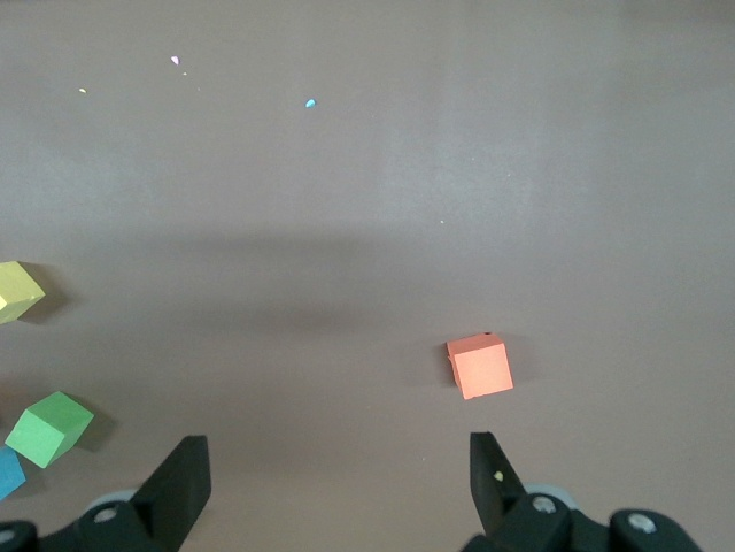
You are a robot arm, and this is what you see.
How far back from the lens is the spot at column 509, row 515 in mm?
104mm
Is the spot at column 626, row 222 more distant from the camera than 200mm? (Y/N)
Y
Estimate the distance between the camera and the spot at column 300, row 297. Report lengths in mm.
592mm
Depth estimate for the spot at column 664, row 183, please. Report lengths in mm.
558mm
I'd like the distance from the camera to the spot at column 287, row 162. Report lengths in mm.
567mm
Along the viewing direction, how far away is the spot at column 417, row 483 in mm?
627mm
